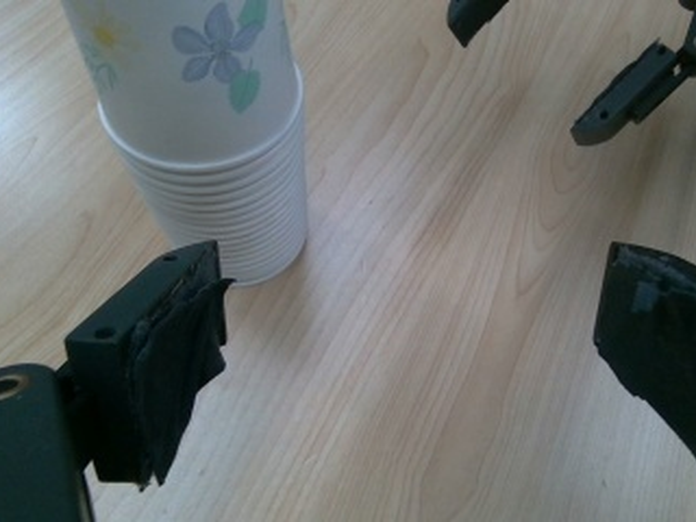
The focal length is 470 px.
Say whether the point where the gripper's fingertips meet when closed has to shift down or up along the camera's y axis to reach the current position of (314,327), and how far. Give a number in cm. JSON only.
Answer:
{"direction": "down", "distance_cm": 2.6}

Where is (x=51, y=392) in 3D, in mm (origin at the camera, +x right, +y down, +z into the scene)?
(-39, 17, 62)

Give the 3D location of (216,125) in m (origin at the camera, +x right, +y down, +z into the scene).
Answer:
(-0.040, -0.042, 0.145)

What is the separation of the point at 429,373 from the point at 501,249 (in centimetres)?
8.2

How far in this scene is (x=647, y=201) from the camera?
277mm

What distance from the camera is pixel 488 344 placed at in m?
0.231

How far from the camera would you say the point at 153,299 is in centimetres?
7.6

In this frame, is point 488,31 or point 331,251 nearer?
point 331,251

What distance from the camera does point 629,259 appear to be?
0.288ft

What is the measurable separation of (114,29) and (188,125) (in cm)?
3.1

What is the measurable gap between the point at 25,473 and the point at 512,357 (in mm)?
213

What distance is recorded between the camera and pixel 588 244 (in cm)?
26.1

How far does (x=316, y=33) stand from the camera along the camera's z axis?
330mm

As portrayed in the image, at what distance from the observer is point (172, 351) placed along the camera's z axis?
0.078m

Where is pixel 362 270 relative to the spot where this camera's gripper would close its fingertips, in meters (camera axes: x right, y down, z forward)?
(-0.006, -0.001, 0.134)

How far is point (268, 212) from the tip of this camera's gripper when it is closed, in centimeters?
9.8

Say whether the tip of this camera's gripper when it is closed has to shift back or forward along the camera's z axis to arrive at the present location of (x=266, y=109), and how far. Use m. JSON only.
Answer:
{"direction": "forward", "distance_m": 0.041}

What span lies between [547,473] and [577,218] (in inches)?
5.60

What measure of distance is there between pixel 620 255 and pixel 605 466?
16.2 cm

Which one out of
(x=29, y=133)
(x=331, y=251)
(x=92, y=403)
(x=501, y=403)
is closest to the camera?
(x=92, y=403)

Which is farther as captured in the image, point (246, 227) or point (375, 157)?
point (375, 157)

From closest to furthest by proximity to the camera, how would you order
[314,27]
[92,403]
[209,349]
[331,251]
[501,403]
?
1. [92,403]
2. [209,349]
3. [501,403]
4. [331,251]
5. [314,27]

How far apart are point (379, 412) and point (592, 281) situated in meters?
0.136

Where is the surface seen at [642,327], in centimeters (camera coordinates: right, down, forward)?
(5.4, 1.2, 8.5)

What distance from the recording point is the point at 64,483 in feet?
0.161

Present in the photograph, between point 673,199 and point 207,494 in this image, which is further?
point 673,199

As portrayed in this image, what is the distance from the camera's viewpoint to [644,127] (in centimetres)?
30.6
